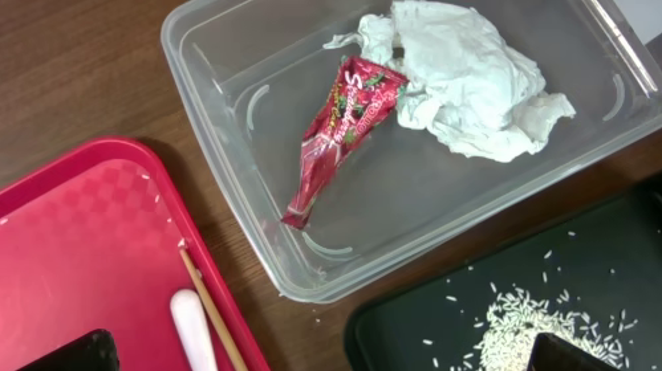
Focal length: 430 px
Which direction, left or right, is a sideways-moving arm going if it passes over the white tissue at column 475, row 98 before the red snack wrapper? left
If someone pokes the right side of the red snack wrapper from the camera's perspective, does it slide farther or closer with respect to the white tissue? farther
